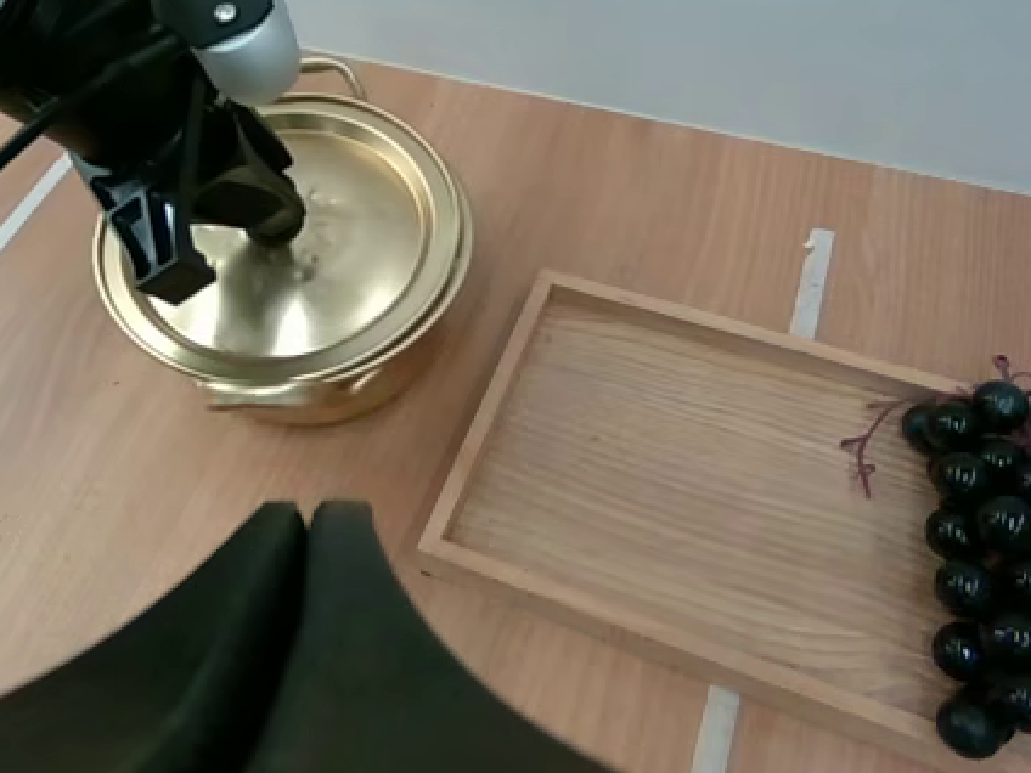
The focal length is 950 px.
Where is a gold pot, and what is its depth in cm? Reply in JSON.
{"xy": [310, 326], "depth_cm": 41.1}
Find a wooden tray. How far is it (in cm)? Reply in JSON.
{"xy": [650, 484], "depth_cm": 41.7}
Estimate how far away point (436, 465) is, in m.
0.44
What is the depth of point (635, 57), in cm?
54.1
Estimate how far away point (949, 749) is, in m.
0.33
